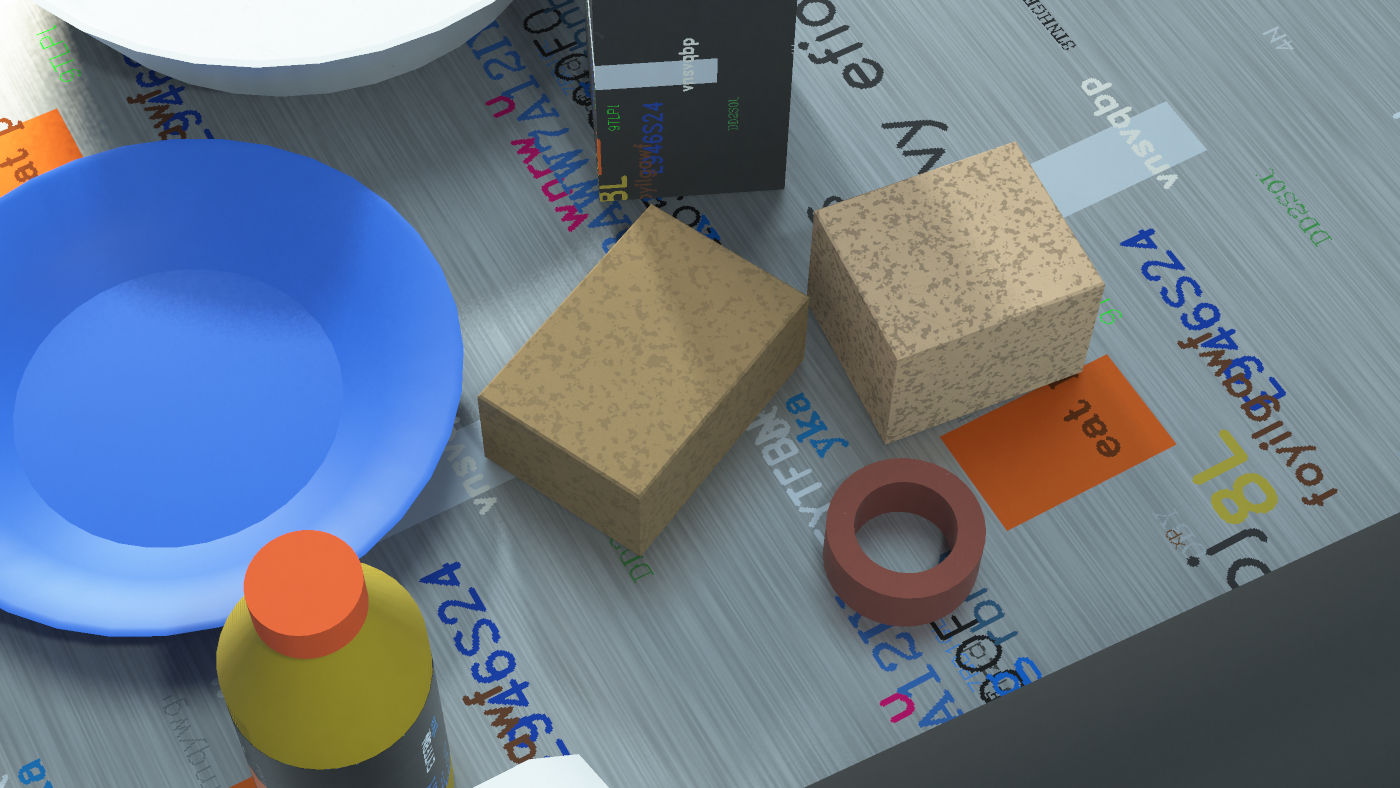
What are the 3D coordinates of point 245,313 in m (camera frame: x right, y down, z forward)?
(-0.150, -0.027, 0.806)

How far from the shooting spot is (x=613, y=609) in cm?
75.4

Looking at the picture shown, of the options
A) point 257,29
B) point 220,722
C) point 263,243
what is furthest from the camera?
point 257,29

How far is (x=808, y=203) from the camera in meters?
0.84

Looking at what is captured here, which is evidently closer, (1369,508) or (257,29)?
(1369,508)

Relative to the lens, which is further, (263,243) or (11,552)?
(263,243)

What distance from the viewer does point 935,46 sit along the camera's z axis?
0.88m

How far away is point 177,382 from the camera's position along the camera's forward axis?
2.597 feet

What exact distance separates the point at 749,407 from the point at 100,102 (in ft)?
0.86

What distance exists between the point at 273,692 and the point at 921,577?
0.21 m

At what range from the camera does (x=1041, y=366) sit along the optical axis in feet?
2.58

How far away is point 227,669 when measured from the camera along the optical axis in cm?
63.7

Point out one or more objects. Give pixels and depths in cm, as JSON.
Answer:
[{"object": "box", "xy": [952, 291], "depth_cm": 75.6}]

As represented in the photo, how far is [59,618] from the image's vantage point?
0.72m

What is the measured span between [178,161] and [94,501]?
124 millimetres

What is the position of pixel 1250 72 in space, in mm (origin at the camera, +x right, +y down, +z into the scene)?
(197, -115, 870)

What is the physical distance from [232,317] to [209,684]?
13.1 cm

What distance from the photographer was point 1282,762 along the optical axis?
35.5cm
